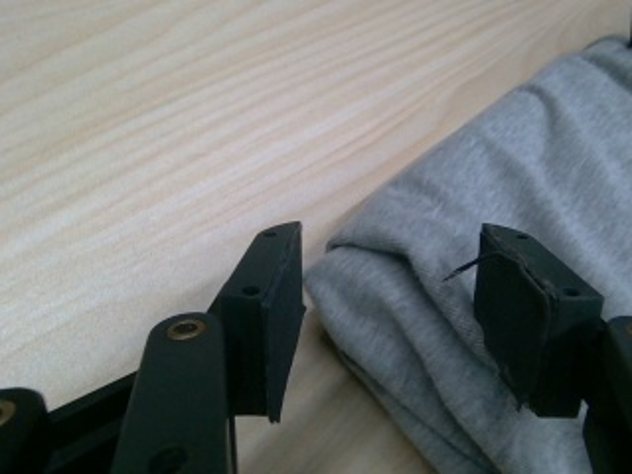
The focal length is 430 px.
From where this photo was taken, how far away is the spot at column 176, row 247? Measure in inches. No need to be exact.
About 5 in.
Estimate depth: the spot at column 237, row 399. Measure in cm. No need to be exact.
About 8 cm.
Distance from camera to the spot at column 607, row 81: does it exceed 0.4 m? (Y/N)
N.
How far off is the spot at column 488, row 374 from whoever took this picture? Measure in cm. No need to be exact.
About 8 cm.
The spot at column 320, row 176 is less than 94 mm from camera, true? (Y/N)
N.
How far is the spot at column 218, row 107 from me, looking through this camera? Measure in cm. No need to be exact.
About 16 cm.
